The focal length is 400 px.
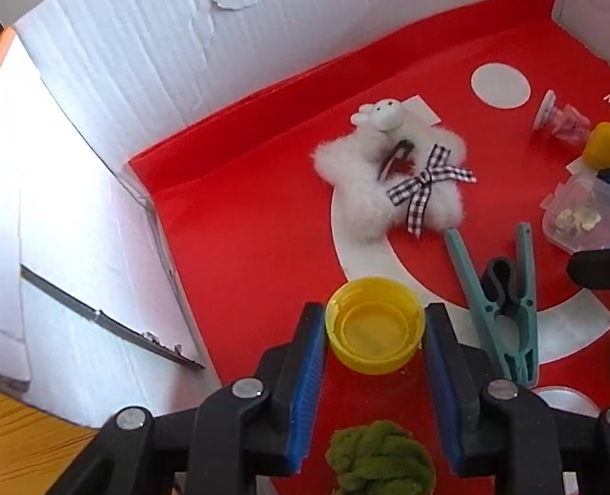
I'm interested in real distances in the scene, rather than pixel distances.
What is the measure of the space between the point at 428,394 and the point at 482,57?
0.567ft

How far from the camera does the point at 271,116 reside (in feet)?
0.563

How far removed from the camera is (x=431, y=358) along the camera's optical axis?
10.0 cm

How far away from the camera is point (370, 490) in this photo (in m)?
0.090

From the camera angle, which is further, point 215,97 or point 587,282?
point 215,97

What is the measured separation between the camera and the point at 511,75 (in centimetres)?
17.3

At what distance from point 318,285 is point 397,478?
76mm

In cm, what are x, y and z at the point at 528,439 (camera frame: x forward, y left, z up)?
(5.9, -3.9, -3.7)

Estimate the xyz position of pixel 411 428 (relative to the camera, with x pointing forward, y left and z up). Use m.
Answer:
(0.118, -0.033, -0.060)

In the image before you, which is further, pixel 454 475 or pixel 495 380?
pixel 454 475

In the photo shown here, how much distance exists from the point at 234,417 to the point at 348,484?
43 millimetres

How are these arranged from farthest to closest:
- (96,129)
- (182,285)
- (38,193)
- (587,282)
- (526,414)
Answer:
(182,285)
(96,129)
(587,282)
(38,193)
(526,414)

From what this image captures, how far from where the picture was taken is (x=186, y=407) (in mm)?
119

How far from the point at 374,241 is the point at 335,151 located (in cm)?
3.9

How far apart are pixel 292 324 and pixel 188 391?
4.5cm

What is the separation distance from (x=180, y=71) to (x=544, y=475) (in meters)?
0.165

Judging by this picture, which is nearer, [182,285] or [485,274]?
[485,274]

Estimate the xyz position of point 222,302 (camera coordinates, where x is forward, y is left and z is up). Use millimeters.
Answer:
(152, 33, -22)

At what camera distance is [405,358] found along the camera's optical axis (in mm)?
115

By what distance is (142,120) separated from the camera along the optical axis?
0.482 ft

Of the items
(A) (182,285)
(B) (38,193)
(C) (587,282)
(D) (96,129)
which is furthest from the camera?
(A) (182,285)

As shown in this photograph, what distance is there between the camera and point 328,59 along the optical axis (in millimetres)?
164

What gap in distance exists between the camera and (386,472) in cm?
9.1
